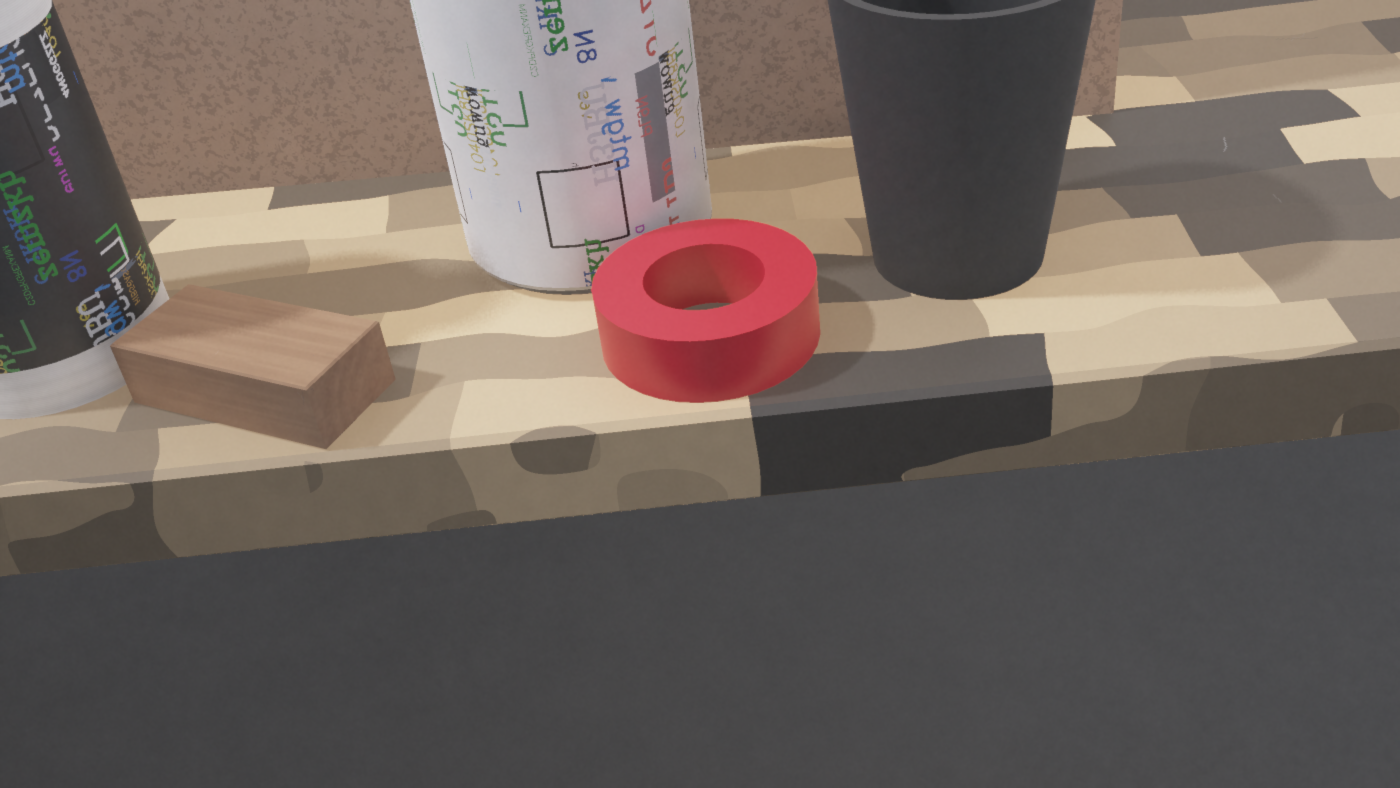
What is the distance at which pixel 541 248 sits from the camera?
385 millimetres

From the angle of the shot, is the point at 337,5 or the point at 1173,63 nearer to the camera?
the point at 337,5

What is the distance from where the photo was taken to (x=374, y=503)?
360 millimetres

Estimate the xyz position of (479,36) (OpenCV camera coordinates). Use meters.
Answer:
(-0.055, -0.089, 0.350)

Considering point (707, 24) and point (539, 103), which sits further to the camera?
point (707, 24)

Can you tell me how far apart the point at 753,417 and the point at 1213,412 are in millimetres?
116

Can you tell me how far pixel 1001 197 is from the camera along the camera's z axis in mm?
354

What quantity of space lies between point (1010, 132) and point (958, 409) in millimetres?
69

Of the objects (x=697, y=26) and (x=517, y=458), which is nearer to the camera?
(x=517, y=458)

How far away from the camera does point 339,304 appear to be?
0.407 metres

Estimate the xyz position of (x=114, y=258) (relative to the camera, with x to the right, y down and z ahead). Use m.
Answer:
(-0.156, -0.036, 0.372)

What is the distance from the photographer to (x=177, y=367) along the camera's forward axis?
35.8 cm

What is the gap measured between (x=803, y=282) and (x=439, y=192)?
154mm

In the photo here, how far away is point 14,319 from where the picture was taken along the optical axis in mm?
359

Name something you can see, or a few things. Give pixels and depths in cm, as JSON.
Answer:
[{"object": "block", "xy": [256, 364], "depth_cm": 35.0}]

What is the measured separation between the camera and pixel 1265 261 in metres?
0.376

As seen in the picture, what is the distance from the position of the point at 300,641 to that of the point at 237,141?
0.813 metres

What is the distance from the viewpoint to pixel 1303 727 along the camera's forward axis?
1020 mm
